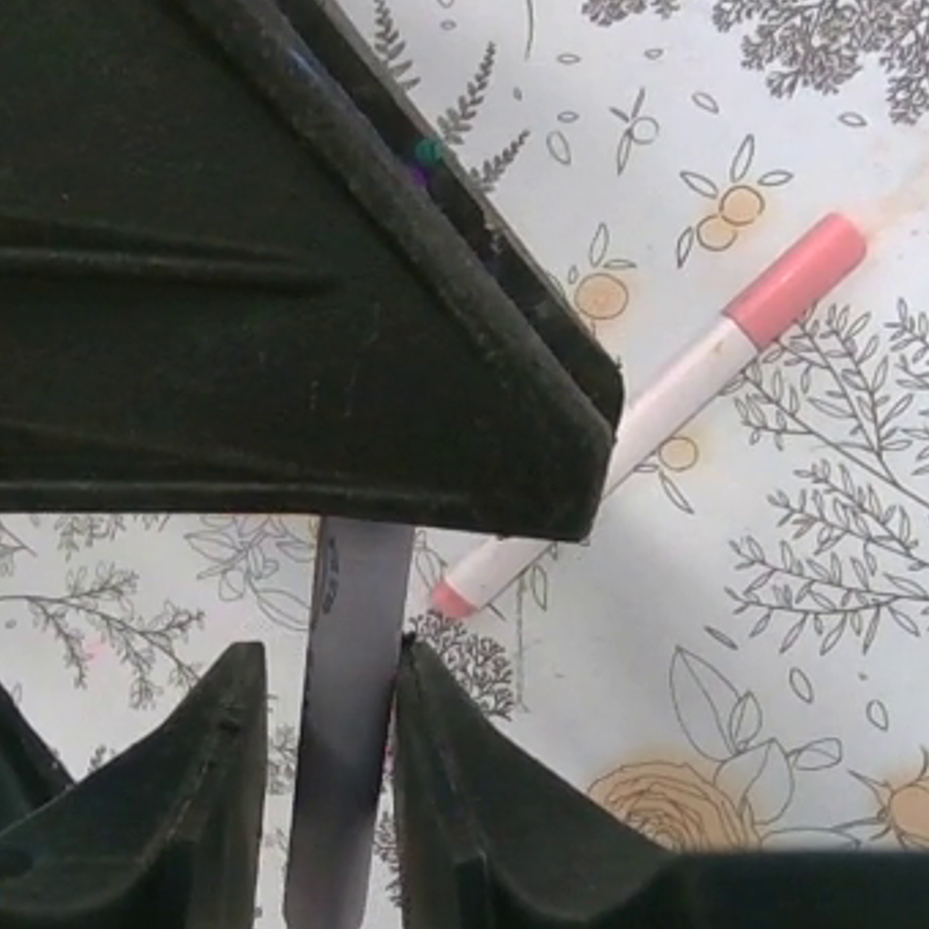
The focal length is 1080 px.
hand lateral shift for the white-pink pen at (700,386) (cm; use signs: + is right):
8.1
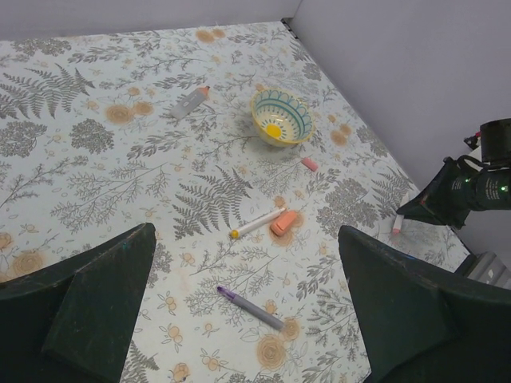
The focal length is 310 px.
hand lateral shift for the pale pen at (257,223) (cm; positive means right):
1.3
